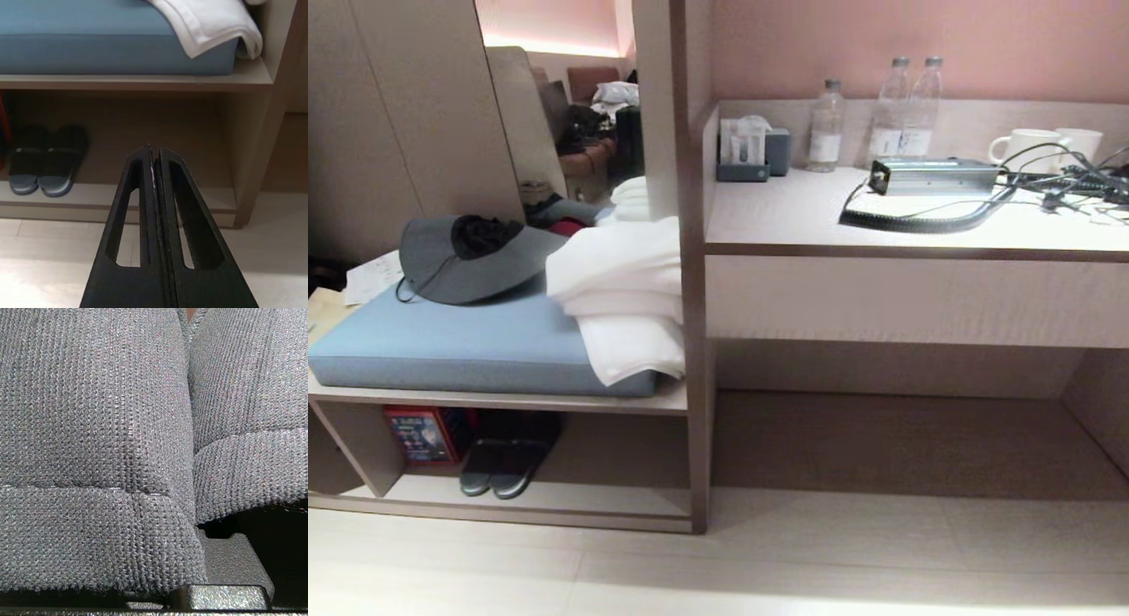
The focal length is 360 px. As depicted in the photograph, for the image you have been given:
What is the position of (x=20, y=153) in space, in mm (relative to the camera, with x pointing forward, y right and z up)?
(1007, -377, 5)

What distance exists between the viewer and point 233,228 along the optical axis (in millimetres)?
965

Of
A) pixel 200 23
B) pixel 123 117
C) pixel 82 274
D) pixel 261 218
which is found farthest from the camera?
pixel 123 117

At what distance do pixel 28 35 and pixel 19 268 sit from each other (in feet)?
1.775

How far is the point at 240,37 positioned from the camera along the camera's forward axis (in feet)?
2.390

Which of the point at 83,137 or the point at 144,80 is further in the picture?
the point at 83,137

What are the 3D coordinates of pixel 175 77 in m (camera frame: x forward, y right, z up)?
(0.710, 0.040, 0.146)

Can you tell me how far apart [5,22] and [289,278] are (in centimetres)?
82.4

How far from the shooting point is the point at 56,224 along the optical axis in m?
0.951

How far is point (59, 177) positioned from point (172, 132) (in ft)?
1.265

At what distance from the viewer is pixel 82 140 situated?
1.071m

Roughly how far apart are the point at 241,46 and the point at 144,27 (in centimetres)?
19.5

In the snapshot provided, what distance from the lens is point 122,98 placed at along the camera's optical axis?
126.1 centimetres

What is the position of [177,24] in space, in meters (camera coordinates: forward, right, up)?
(0.666, 0.039, 0.229)

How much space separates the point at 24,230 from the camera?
36.81 inches

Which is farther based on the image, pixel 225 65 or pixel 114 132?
pixel 114 132

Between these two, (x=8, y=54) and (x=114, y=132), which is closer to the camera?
(x=8, y=54)

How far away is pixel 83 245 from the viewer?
911mm

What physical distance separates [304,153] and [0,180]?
0.913m

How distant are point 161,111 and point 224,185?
35.7cm

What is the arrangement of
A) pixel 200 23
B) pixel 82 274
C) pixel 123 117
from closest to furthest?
pixel 200 23 → pixel 82 274 → pixel 123 117

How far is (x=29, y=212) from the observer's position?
3.100 ft

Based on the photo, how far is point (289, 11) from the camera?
0.639 meters
